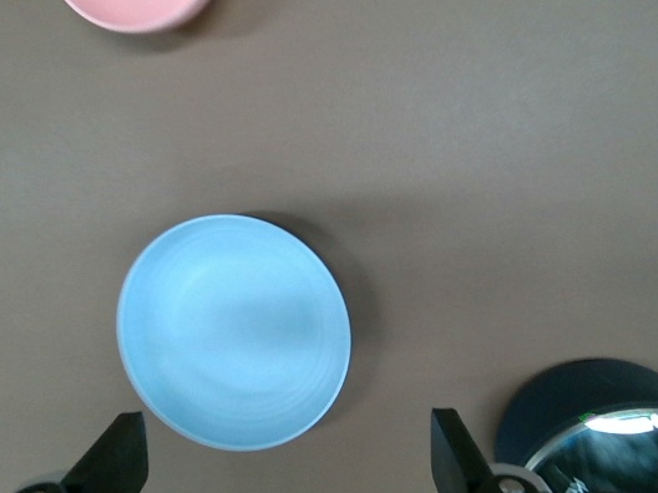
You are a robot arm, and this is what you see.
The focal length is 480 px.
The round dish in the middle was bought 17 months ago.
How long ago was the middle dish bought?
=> 17 months ago.
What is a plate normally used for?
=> It is normally used for serving or holding food.
Order pixel <19, 127> and pixel <580, 186> by distance to the camera: which is closest? Reply in plain English.
=> The nearer one is pixel <580, 186>.
Give me the range from the camera to the blue plate at <233, 333>. Reply in plain English.
=> I'd estimate 42.0cm.
Could you check if pixel <117, 203> is closer to the camera than 90cm? Reply YES or NO.
=> YES
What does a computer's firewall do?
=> It filters network traffic to block unwanted connections.
Tell me the distance from the viewpoint to pixel <42, 24>. Reply in plain English.
=> Its depth is about 40.3cm.
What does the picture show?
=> A light blue plate lies on a plain grey-brown surface, with part of a pink dish at the top edge and dark gripper parts at the bottom.
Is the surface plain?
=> Yes, the surface is plain.
